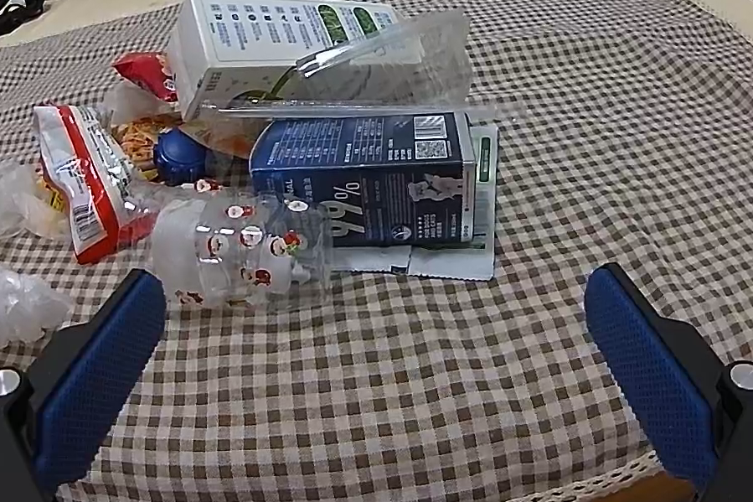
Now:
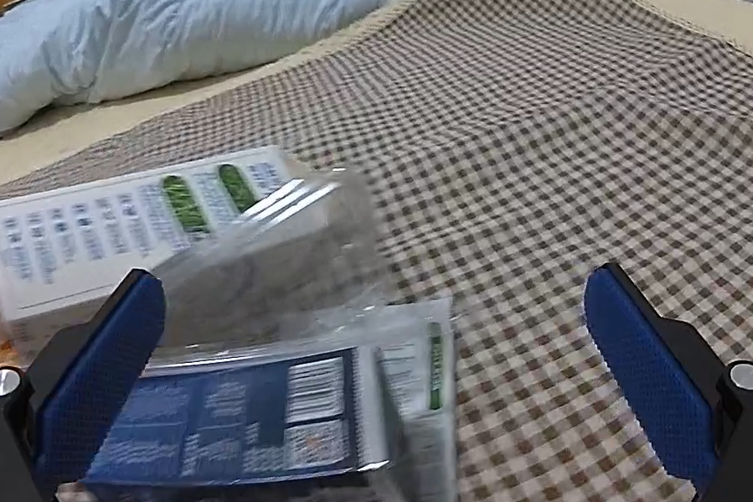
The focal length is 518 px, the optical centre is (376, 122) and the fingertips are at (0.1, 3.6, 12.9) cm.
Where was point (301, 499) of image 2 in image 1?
[416, 185]
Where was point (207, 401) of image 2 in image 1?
[356, 129]
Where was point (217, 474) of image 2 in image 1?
[366, 161]
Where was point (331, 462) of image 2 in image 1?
[444, 157]
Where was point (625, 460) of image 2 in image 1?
[602, 229]
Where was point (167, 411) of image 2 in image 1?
[326, 133]
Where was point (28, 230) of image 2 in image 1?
[228, 14]
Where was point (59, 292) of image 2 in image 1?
[249, 57]
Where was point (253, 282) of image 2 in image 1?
[365, 90]
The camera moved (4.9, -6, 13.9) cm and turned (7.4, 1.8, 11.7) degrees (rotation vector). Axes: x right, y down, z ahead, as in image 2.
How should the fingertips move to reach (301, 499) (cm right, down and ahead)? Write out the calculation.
Match in image 1: (416, 185)
Lens distortion: too large to triangulate
Depth: about 14.0 cm
Right of the camera: about -2.5 cm
Down from the camera: about 12.8 cm
Offset = (right, down, depth) - fingertips = (-2.5, 12.8, 14.0) - (0.1, 3.6, 12.9) = (-2.6, 9.2, 1.1) cm
Would closing now pinch that exact spot? no
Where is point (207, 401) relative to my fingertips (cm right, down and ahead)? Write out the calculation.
Match in image 1: (356, 129)
Lens distortion: too large to triangulate
Depth: about 17.2 cm
Right of the camera: about -6.6 cm
Down from the camera: about 10.8 cm
Offset = (right, down, depth) - fingertips = (-6.6, 10.8, 17.2) - (0.1, 3.6, 12.9) = (-6.7, 7.2, 4.3) cm
Would closing now pinch that exact spot? no
